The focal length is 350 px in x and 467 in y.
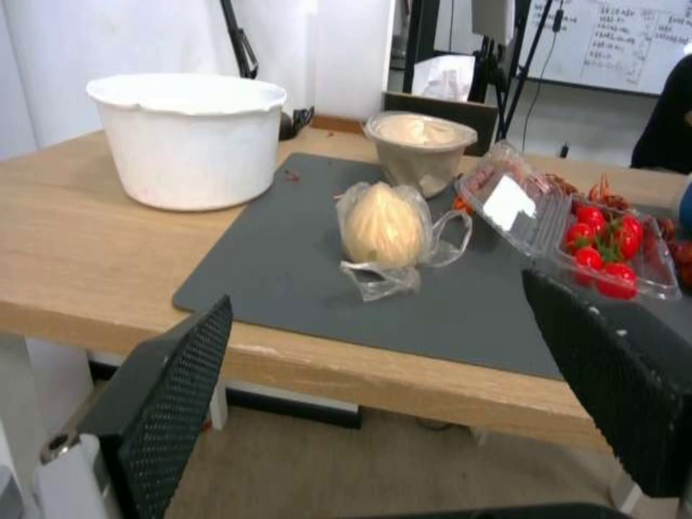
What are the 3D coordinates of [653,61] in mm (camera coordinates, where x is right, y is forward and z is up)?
(2019, 2273, 981)

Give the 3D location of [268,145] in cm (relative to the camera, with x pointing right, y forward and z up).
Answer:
(-9.6, 44.3, 11.0)

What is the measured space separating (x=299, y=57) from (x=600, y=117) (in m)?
2.728

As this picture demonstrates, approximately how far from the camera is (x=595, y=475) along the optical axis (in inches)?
46.63

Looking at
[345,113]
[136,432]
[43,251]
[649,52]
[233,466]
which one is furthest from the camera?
[649,52]

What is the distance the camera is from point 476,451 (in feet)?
3.958

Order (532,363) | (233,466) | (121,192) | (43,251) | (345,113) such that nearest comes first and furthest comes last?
(532,363), (43,251), (121,192), (345,113), (233,466)

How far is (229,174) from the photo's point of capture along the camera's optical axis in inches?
16.17

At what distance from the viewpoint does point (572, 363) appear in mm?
96

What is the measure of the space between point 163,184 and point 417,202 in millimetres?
281

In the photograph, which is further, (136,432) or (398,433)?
(398,433)

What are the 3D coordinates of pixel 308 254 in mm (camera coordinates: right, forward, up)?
(-37, 365, 5)

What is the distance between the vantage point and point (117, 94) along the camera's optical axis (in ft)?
1.419

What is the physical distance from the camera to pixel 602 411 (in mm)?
86

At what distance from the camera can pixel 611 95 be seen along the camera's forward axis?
252.3cm

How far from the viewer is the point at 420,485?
3.621ft

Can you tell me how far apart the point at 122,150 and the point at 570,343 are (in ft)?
1.457

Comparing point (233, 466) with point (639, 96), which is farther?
point (639, 96)

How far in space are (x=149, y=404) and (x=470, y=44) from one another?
9.702 feet

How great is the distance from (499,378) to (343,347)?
0.114 metres

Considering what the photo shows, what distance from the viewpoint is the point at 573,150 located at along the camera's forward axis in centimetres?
270.6

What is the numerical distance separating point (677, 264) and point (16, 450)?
0.764 m

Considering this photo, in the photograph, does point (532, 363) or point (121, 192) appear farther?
point (121, 192)
